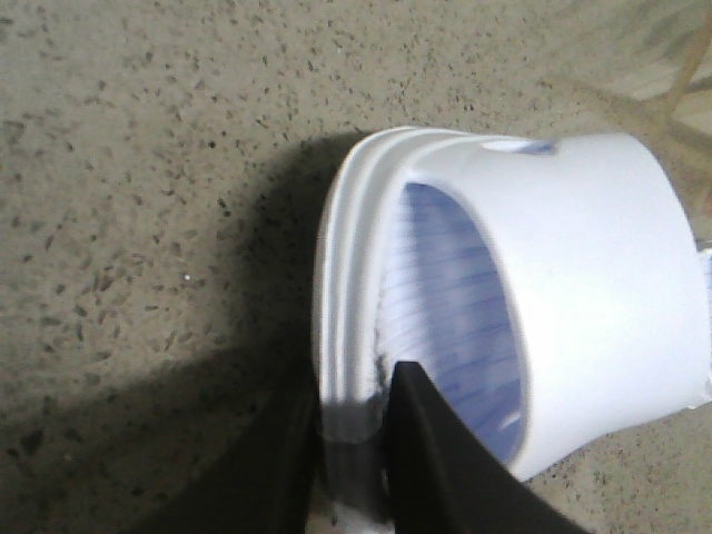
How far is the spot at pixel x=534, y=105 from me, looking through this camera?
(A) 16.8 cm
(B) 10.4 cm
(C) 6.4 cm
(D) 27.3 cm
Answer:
D
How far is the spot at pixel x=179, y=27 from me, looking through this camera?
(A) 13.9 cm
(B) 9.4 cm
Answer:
A
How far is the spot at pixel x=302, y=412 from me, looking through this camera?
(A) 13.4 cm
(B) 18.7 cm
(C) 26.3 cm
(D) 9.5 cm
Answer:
D
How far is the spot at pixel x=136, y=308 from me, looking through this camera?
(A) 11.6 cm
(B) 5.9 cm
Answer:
A
